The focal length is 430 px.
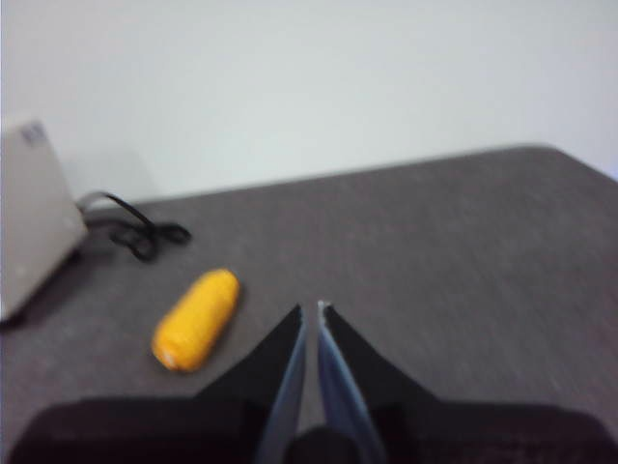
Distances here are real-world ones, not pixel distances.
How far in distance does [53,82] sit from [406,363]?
2.231 ft

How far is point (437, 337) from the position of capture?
382 millimetres

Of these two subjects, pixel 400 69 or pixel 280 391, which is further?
pixel 400 69

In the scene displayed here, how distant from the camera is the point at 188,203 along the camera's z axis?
76.2 cm

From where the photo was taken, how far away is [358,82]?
717 mm

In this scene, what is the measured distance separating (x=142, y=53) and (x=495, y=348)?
64.0cm

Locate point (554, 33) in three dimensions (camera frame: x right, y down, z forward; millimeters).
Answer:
(373, -309, 685)

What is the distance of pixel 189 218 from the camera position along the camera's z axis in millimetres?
701

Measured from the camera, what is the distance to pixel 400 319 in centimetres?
40.9

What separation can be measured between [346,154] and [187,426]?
0.752 metres

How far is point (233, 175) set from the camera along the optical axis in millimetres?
794

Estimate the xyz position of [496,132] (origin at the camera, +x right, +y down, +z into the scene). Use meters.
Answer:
(0.317, -0.172, 0.771)

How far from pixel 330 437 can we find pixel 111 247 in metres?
0.624

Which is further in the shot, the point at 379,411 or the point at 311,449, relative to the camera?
the point at 311,449

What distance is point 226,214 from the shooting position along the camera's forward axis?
69.8 centimetres

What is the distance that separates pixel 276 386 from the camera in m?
0.082

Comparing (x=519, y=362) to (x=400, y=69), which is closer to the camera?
(x=519, y=362)

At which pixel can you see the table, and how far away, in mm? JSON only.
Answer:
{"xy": [463, 251], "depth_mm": 501}
